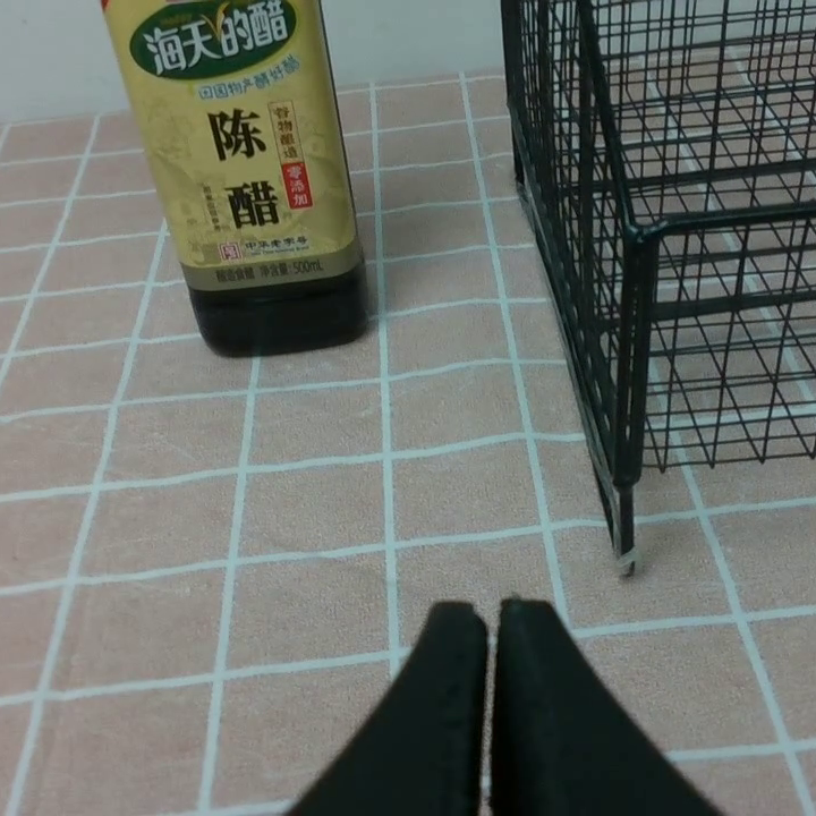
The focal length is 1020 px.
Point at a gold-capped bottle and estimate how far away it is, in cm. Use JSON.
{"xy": [248, 170], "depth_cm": 32.2}
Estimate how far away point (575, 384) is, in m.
0.351
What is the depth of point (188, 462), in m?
0.333
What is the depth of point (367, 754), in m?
0.080
